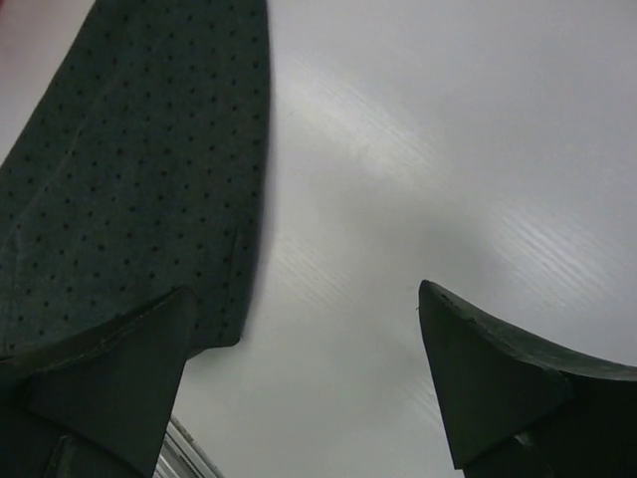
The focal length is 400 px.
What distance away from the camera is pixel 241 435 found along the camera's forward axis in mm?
339

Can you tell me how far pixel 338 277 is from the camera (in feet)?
0.994

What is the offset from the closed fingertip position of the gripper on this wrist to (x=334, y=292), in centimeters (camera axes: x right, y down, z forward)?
(1.6, 2.0, 15.5)

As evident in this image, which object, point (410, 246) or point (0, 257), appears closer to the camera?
point (410, 246)

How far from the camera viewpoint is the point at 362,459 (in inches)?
11.77

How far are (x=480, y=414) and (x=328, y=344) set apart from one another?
22.0 centimetres

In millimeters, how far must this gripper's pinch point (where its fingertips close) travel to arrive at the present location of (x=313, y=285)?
163

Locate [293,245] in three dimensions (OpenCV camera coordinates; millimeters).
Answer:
(-22, 3, 317)

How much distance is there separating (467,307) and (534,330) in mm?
174

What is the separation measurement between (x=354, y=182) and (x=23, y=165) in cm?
33.5

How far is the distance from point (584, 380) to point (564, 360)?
0.019m

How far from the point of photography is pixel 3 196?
1.294ft

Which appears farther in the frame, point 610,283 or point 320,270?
point 320,270

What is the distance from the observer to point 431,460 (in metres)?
0.280

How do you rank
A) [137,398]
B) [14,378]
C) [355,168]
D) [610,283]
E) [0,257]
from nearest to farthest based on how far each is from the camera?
[14,378] < [137,398] < [610,283] < [355,168] < [0,257]

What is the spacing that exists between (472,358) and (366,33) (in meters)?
0.268

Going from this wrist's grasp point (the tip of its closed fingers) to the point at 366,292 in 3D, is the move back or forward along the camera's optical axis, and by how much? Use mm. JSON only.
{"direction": "forward", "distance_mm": 146}

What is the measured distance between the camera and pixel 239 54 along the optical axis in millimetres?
324

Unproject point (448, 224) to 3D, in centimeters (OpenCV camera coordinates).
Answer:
(8.9, -1.2, 27.3)

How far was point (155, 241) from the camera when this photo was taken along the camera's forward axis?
0.344 metres

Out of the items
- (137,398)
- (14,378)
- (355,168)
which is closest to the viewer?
(14,378)

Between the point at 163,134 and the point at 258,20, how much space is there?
0.422ft

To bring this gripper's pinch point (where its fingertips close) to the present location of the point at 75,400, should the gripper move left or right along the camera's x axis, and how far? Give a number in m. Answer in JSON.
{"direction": "left", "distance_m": 0.042}

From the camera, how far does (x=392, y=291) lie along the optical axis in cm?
28.8

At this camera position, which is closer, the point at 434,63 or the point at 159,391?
the point at 159,391

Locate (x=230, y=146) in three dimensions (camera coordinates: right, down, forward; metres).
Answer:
(-0.075, -0.079, 0.326)

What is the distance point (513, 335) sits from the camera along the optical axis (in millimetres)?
92
